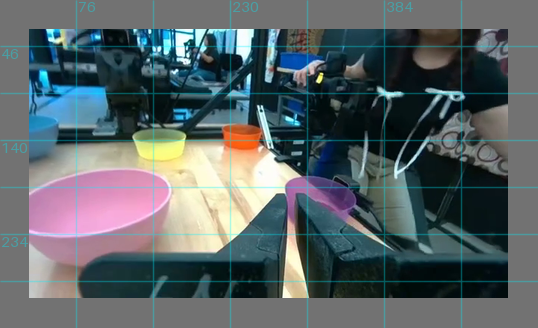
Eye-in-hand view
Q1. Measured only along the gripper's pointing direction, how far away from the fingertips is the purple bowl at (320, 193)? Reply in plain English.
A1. The purple bowl at (320, 193) lies ahead of the gripper tips, along the gripper axis, by 31.3 centimeters.

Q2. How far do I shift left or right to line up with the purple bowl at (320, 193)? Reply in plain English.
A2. The left/right displacement of the purple bowl at (320, 193) relative to the tool tip is 8.2 centimeters to the right.

